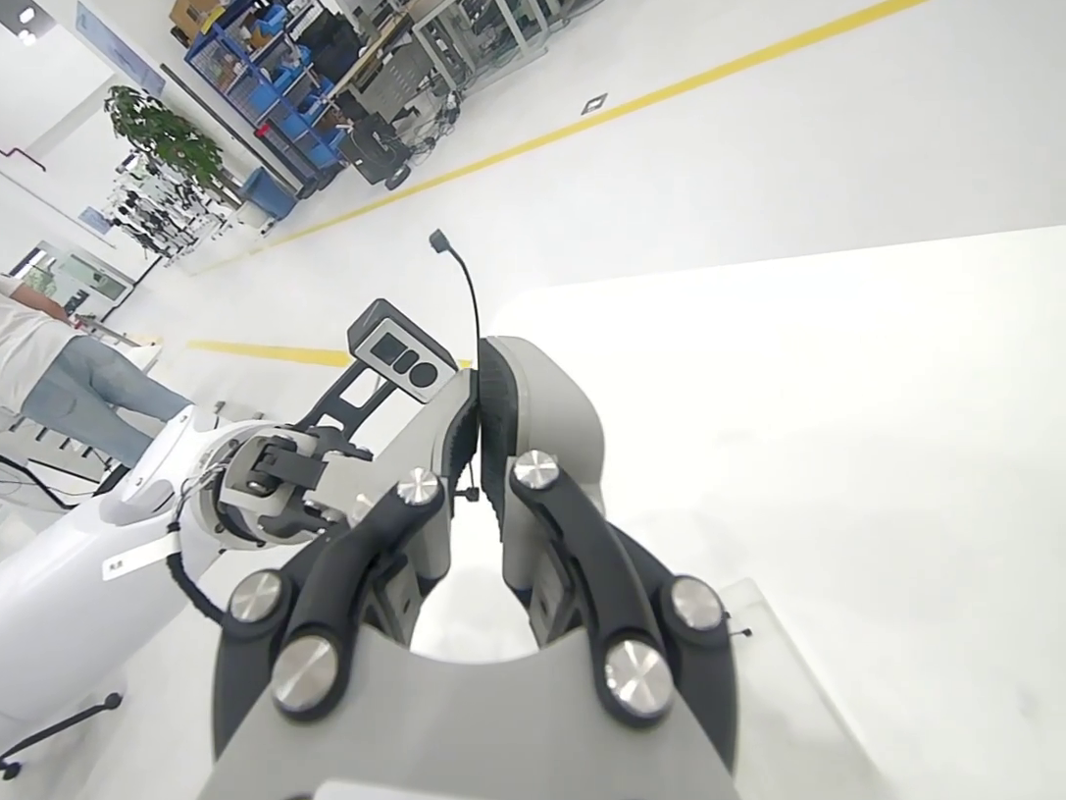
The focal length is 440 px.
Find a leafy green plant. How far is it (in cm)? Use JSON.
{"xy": [148, 123], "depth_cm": 453.0}
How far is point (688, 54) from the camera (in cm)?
207.8
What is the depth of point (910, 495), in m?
0.272
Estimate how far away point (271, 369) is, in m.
2.951
